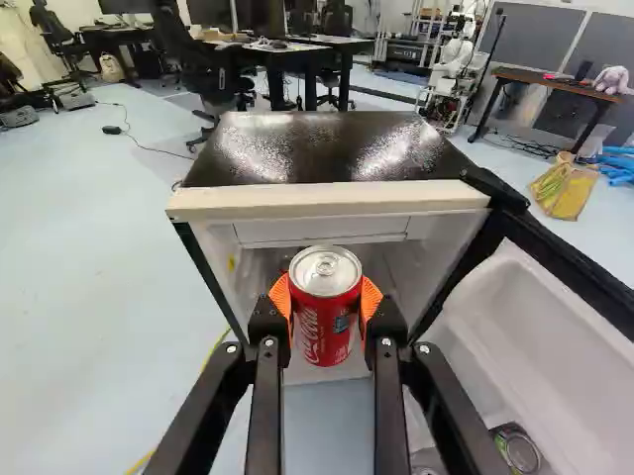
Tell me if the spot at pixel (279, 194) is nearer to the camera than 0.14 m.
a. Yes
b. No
b. No
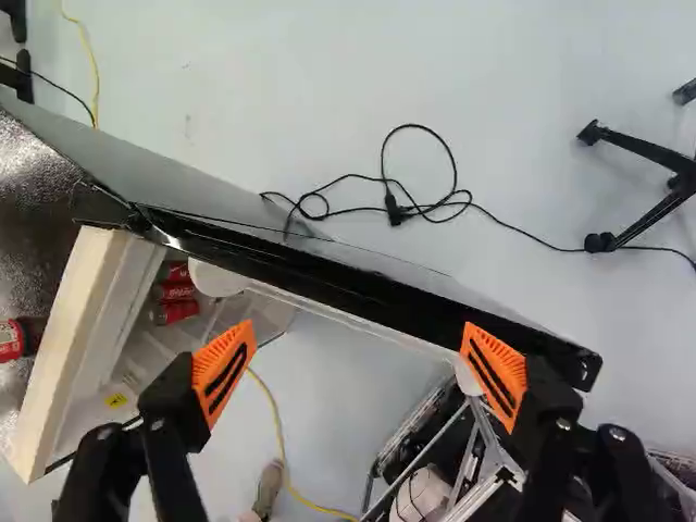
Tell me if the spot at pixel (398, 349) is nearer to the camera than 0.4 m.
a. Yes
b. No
b. No
